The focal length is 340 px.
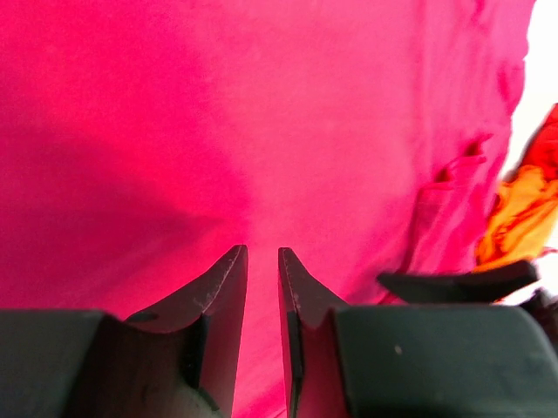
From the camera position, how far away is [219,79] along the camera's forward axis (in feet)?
0.446

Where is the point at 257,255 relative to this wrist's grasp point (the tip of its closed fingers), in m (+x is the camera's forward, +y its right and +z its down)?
(0.039, -0.004, 0.005)

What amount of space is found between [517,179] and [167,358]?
0.648 metres

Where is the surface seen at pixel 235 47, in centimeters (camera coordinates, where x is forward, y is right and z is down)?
(13.6, -1.6, -6.8)

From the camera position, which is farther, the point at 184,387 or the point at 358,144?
the point at 358,144

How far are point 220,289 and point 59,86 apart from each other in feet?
0.252

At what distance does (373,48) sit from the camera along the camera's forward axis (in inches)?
7.78

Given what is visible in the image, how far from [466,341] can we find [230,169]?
0.133 m

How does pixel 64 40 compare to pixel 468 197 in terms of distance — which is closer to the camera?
pixel 64 40

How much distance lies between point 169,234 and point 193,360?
8.7 cm

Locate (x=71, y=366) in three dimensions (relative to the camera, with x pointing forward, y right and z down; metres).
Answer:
(0.032, -0.019, 0.014)

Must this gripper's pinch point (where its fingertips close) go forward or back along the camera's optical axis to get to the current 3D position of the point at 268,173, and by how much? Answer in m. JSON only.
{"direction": "forward", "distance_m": 0.023}

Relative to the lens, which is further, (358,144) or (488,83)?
(488,83)

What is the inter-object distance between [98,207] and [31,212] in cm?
2.0

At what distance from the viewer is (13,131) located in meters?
0.096

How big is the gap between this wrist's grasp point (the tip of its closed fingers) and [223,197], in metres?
0.032

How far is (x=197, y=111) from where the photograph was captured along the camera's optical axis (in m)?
0.134

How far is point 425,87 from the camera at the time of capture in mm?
257

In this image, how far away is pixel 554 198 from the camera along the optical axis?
547 millimetres

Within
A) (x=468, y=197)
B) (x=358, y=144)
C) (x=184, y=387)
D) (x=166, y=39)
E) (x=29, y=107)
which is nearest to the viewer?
(x=184, y=387)

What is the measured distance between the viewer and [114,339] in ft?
0.127

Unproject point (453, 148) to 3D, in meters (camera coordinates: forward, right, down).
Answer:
(0.339, 0.179, -0.067)

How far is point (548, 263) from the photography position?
644mm

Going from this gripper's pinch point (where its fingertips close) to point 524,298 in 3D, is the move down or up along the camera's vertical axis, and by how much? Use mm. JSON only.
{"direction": "down", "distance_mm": 49}

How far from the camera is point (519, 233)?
53.2 cm

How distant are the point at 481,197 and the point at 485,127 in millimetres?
93

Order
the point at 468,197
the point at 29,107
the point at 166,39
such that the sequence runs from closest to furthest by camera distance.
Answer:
the point at 29,107 → the point at 166,39 → the point at 468,197
